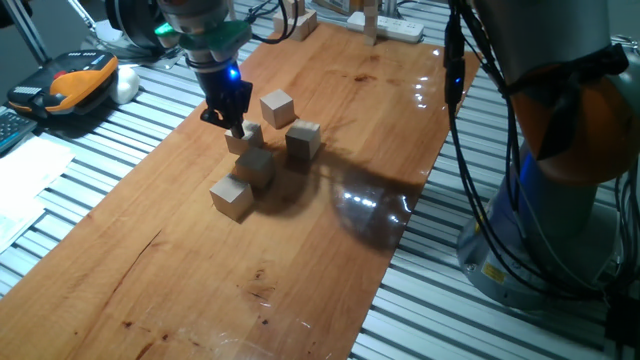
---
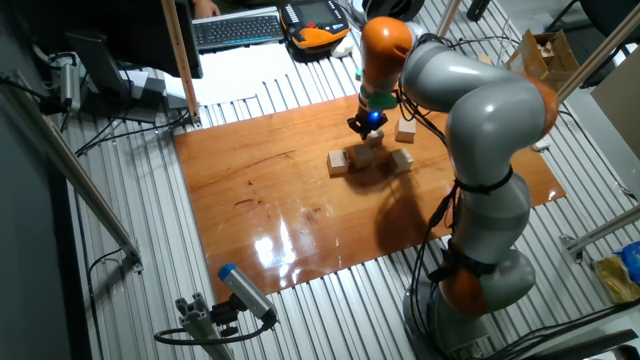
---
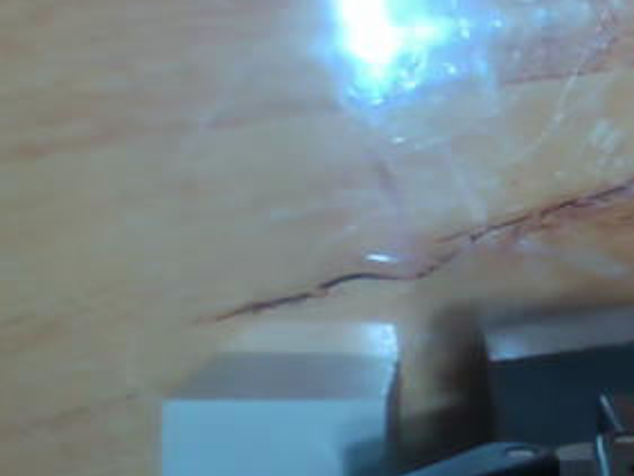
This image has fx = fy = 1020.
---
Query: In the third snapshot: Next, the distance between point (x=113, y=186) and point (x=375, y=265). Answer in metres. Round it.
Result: About 0.09 m
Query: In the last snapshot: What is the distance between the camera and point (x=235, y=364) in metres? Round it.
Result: About 0.31 m
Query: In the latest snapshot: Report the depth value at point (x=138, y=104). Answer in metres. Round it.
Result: About 0.33 m
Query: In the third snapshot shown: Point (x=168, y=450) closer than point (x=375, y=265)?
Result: Yes
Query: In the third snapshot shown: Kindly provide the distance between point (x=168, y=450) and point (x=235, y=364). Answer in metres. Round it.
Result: About 0.05 m
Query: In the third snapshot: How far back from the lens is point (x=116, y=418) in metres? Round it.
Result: About 0.34 m
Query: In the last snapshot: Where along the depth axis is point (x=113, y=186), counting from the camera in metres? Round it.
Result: About 0.33 m
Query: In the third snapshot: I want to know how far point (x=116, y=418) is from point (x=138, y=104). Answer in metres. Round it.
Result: About 0.10 m
